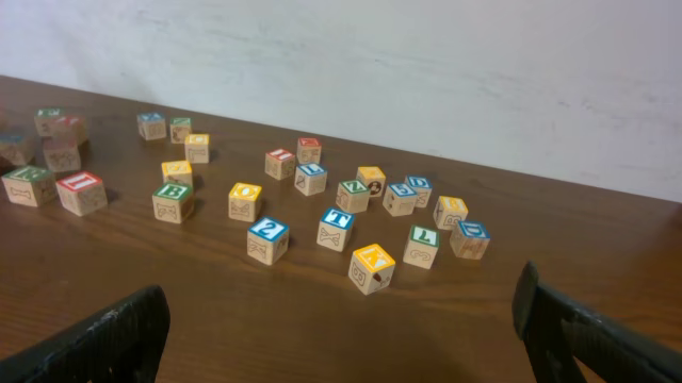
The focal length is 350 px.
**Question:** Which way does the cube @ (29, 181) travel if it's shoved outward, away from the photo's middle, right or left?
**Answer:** left

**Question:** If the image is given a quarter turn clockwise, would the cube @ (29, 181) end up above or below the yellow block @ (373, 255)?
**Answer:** above

